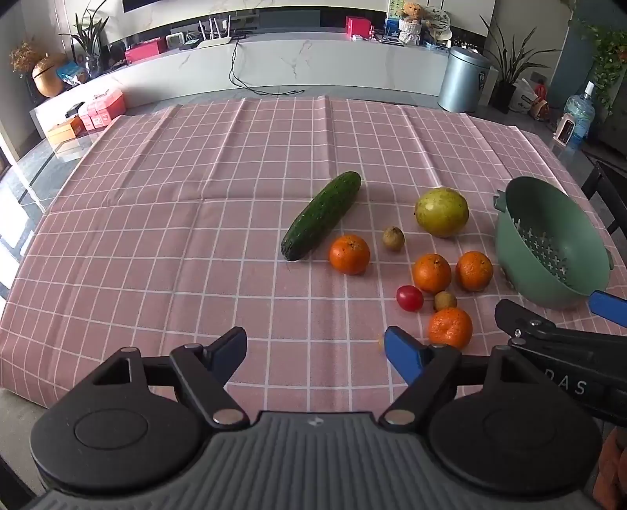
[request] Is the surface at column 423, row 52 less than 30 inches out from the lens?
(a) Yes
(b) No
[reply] (b) No
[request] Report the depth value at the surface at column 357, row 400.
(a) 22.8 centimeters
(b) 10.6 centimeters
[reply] (a) 22.8 centimeters
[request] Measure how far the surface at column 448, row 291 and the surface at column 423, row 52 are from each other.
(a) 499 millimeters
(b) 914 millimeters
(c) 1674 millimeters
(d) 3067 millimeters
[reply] (c) 1674 millimeters
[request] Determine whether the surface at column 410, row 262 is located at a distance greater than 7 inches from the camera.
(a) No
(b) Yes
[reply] (b) Yes
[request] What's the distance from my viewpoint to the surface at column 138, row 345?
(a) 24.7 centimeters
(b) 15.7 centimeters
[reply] (a) 24.7 centimeters
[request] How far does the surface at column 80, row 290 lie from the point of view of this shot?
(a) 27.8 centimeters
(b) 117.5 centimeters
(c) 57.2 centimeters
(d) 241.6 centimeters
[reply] (a) 27.8 centimeters
